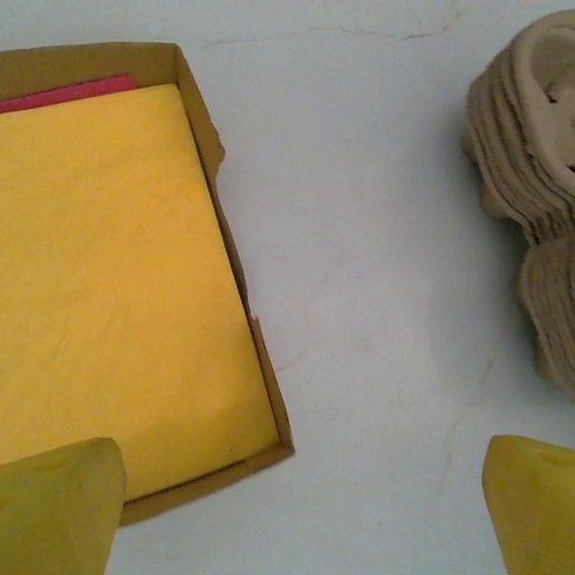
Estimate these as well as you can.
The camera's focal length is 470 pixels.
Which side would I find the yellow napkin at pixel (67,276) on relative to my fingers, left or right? left
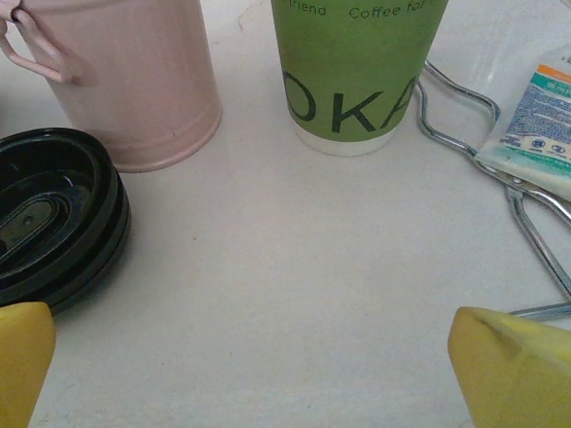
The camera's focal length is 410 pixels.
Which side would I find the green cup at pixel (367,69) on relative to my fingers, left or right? right
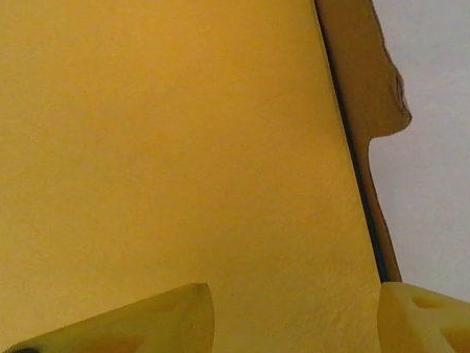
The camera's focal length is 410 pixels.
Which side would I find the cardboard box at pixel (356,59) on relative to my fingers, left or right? right
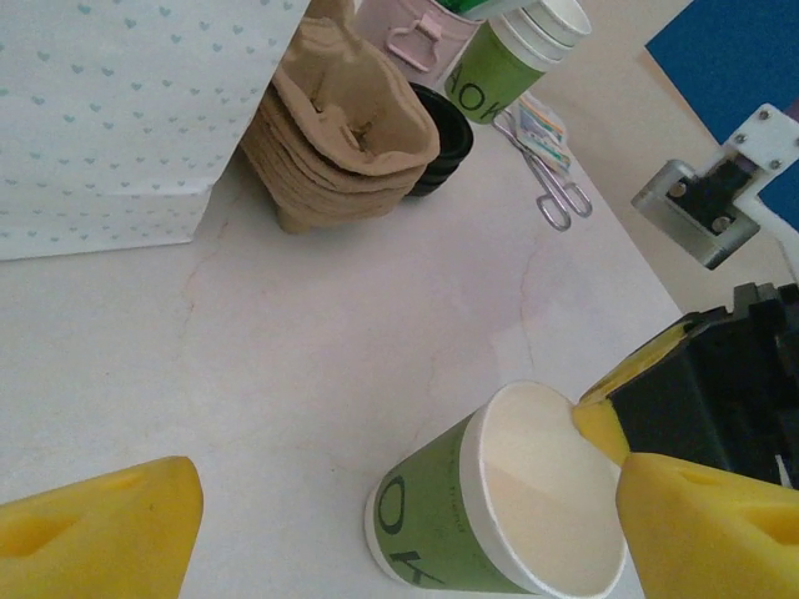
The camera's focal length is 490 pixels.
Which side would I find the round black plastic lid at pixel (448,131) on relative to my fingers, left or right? right
